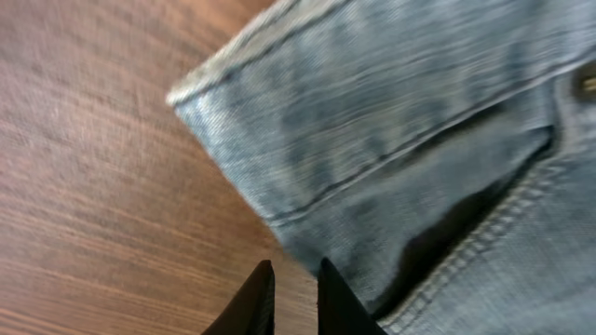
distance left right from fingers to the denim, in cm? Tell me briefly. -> Around 2.2 cm right.
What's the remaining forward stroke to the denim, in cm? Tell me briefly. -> About 0.9 cm, forward only.
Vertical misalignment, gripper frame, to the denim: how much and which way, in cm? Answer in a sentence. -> That's 5.0 cm up, gripper frame.
